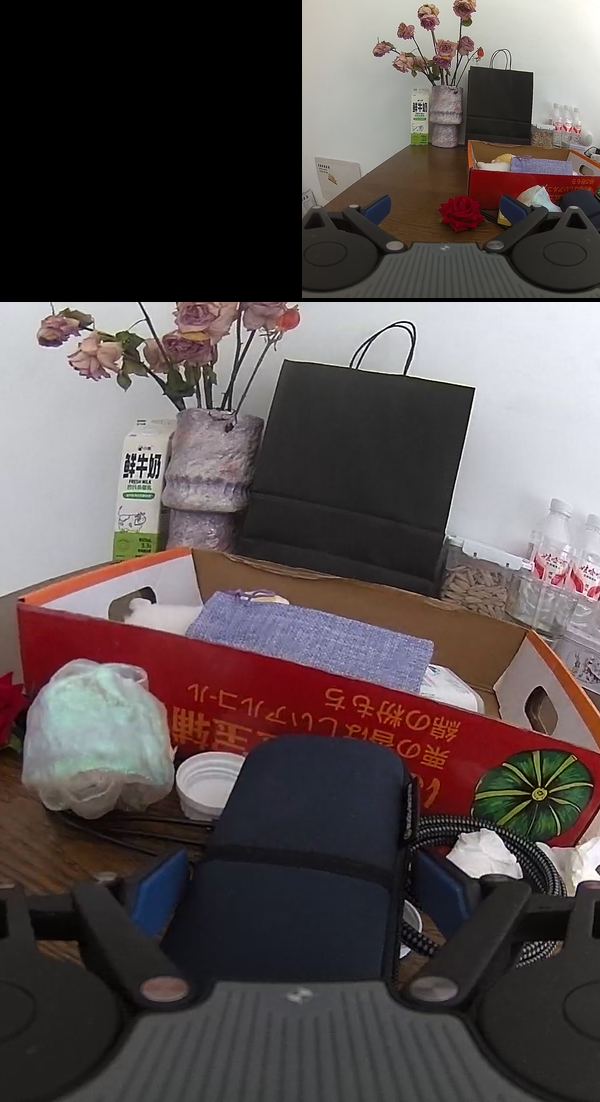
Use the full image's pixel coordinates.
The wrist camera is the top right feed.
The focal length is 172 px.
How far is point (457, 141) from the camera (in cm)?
69.7
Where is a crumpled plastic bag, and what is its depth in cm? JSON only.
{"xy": [536, 198], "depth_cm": 18.7}
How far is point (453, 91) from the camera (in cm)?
61.3
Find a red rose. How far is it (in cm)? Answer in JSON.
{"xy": [461, 212], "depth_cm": 21.6}
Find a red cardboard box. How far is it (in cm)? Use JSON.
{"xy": [500, 186], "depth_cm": 25.2}
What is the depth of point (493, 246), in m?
0.059
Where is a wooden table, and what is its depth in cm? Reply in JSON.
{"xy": [406, 174], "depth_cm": 40.8}
